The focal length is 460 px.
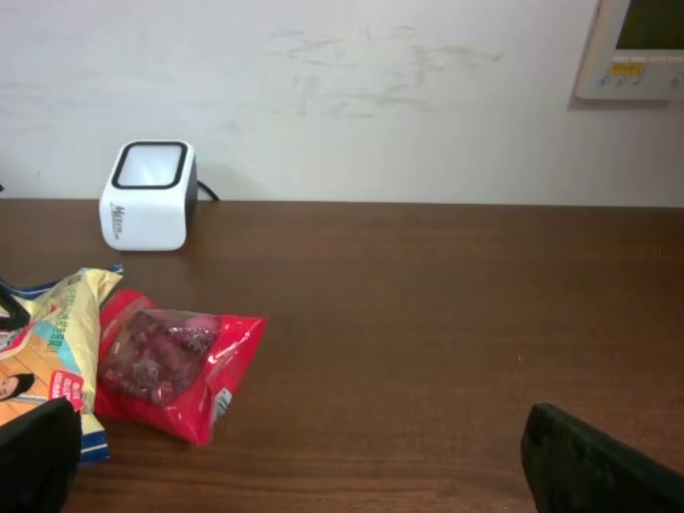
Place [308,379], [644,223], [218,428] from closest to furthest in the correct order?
[218,428]
[308,379]
[644,223]

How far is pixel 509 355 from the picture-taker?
1.233 ft

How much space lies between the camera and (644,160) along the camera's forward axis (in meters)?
0.627

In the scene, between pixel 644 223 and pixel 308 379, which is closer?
pixel 308 379

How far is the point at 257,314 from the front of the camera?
40.3 centimetres

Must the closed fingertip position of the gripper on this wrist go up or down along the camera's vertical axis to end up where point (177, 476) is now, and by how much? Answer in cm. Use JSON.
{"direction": "down", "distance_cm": 9.4}

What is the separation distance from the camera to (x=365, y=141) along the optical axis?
0.589 metres

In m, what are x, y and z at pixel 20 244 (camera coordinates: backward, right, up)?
(-0.484, -0.360, 0.014)

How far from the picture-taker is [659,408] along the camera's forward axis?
1.112 feet

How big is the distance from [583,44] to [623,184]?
0.655ft

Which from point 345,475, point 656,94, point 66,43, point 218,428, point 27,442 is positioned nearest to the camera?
point 27,442

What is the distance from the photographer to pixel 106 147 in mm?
568

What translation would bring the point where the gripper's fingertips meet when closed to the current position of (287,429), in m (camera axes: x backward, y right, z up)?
(-0.202, -0.027, -0.077)

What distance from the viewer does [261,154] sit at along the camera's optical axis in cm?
58.8

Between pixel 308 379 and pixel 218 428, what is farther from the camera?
pixel 308 379

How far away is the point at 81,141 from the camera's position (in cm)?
56.2

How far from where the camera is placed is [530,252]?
53.2 cm

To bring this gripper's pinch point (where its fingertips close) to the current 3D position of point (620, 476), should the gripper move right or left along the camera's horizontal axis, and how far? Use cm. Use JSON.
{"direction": "right", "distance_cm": 5.0}

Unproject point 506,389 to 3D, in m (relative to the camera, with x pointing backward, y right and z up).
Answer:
(-0.344, 0.117, -0.096)

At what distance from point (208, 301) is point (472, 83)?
0.397m

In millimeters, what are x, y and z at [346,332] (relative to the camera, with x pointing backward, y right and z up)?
(-387, 3, -63)

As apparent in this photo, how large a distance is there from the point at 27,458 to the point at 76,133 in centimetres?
59.3

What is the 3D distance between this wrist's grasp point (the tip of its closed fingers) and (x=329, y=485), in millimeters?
197

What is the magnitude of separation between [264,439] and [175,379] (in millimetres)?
67

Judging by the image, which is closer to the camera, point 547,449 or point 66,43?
point 547,449

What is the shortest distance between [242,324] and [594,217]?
1.668 ft

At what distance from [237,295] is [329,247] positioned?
133 mm
